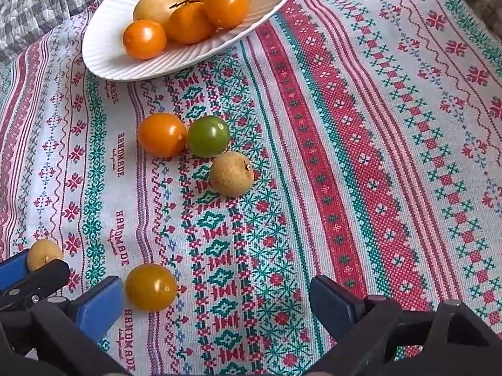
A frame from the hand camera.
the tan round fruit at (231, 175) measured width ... 2.5 cm
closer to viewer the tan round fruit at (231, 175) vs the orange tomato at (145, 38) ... the tan round fruit
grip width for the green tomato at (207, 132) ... 2.7 cm
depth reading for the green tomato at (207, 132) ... 20.9 cm
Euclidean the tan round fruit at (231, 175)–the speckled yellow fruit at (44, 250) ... 13.0 cm
